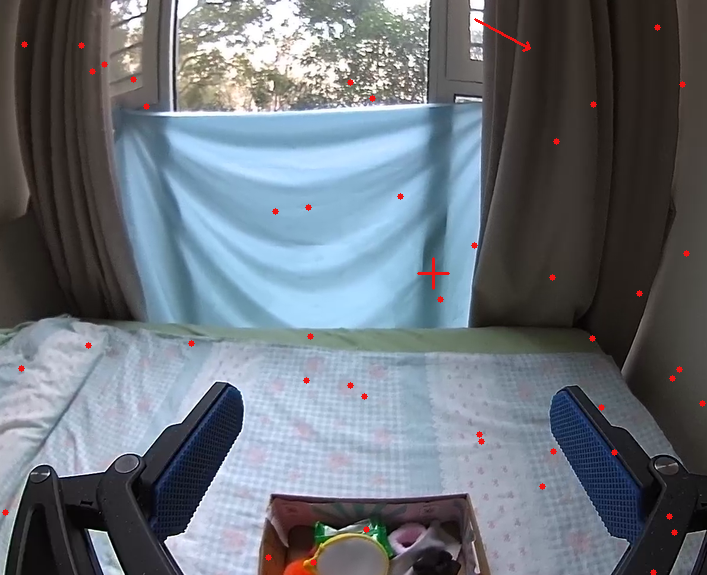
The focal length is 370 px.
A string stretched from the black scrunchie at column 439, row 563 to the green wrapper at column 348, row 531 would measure 14.7 centimetres.
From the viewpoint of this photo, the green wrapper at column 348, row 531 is 46.5 centimetres away.
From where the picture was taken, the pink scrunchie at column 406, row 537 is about 46.9 centimetres away.
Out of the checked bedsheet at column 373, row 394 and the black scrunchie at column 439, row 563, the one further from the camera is the checked bedsheet.
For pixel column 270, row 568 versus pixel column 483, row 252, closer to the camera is pixel column 270, row 568.
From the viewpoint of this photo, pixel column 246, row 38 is 96.6 centimetres away.
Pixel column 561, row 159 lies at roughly 75.5 centimetres from the camera.
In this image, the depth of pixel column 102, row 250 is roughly 102.0 centimetres.
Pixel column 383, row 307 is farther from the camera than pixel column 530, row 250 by 36.8 centimetres.
